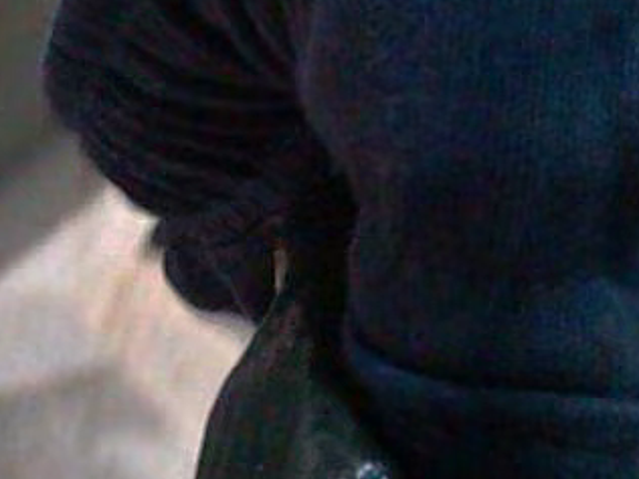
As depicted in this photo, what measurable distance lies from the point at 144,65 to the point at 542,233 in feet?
0.180

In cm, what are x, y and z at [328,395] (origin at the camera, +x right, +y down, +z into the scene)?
(0.1, 1.2, 6.3)

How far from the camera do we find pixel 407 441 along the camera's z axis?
0.199 ft

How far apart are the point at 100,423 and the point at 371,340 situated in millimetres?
959

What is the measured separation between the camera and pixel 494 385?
0.058 meters

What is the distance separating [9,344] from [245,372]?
3.403 feet

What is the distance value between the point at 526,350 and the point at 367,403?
13 millimetres

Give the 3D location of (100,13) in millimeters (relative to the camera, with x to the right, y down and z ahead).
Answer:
(-25, -26, 92)

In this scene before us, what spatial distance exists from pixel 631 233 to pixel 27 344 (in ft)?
3.432

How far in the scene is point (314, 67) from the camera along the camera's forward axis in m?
0.063

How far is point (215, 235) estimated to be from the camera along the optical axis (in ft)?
0.331

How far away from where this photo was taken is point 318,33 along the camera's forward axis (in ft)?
0.203

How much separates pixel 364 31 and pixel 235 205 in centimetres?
4.4

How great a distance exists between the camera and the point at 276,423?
6.2cm

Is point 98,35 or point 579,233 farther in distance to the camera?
point 98,35

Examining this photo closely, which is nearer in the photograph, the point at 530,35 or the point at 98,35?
the point at 530,35

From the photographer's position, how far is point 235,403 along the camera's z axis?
0.221 feet

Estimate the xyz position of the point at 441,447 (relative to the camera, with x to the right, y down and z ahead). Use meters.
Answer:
(0.009, 0.015, 0.060)

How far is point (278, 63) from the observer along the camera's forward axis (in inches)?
3.19

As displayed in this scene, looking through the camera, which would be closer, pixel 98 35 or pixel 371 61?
pixel 371 61

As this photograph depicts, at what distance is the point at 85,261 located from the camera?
3.387 feet
